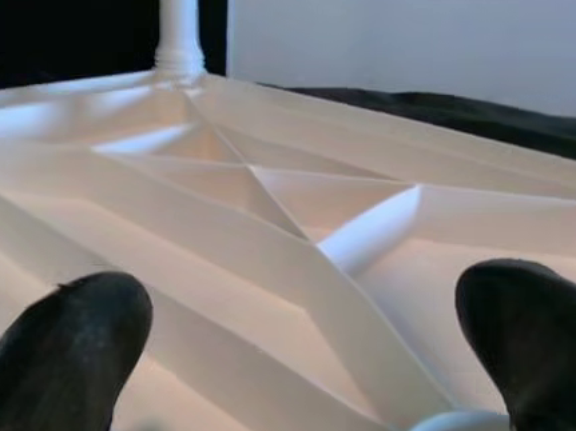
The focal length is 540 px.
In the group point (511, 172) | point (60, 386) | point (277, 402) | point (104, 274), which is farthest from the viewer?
point (511, 172)

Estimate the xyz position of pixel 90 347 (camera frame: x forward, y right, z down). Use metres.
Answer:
(0.074, -0.028, 0.019)

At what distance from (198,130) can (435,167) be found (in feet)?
0.540

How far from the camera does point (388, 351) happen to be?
0.163 m

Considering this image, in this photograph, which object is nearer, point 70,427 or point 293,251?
point 70,427

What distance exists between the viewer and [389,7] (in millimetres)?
597

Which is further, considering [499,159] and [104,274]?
[499,159]

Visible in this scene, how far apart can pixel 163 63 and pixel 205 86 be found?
0.048m

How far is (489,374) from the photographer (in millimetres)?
95

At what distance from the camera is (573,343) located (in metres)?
0.073

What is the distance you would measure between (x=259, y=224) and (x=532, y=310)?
0.449ft

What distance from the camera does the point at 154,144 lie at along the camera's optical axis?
34.3 cm

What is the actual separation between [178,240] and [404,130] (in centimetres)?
17.8

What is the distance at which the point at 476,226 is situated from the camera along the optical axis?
0.262 metres

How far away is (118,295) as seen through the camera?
0.290ft

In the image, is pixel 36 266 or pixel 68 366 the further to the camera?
pixel 36 266

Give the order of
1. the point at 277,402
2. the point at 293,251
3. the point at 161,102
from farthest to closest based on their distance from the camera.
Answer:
1. the point at 161,102
2. the point at 293,251
3. the point at 277,402

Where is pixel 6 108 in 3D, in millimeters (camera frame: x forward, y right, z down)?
(341, -181, -69)

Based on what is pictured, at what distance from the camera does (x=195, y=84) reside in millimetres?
465

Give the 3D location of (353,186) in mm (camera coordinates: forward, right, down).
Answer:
(265, 31, -14)

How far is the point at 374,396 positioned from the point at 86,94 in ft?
1.065

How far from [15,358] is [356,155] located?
0.961ft

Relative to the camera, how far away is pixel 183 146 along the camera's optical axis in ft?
1.170
